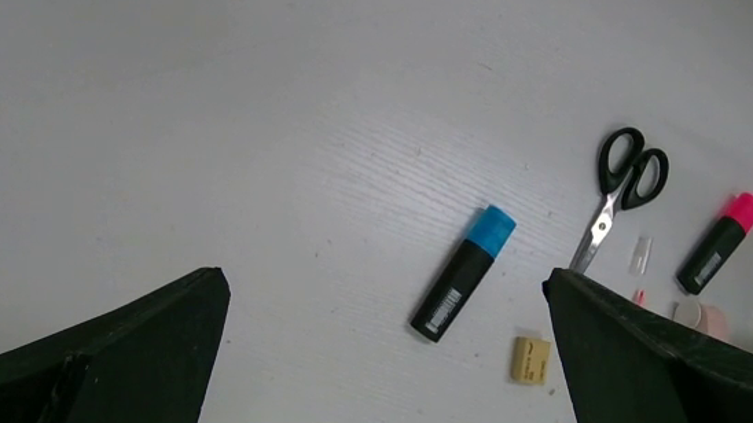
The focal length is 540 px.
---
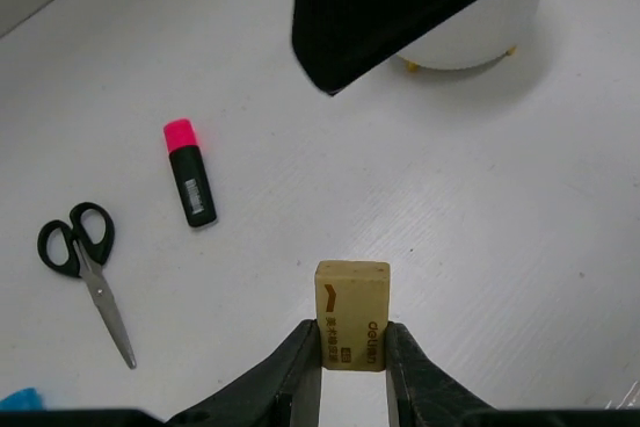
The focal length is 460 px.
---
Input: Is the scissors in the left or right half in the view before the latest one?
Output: Right
